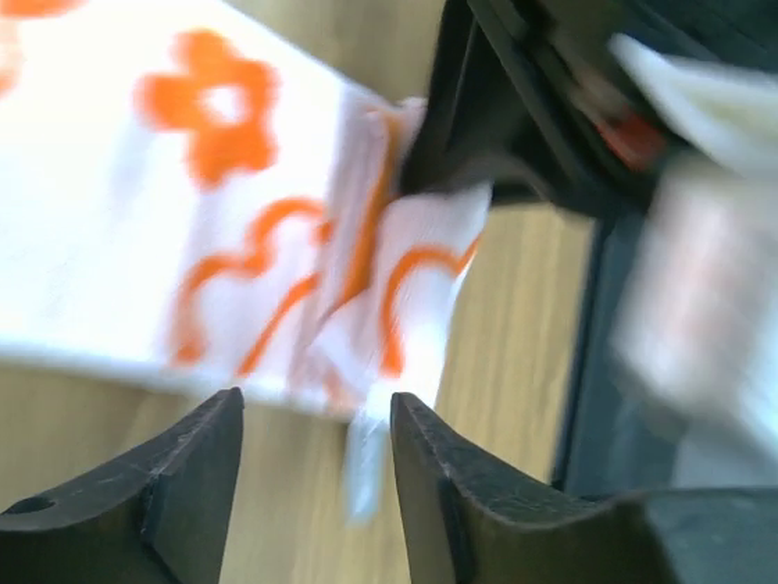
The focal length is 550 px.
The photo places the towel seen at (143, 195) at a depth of 184 millimetres.
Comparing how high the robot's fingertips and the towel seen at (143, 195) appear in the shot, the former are lower.
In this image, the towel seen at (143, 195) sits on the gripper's left.
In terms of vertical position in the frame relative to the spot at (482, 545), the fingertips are further up.
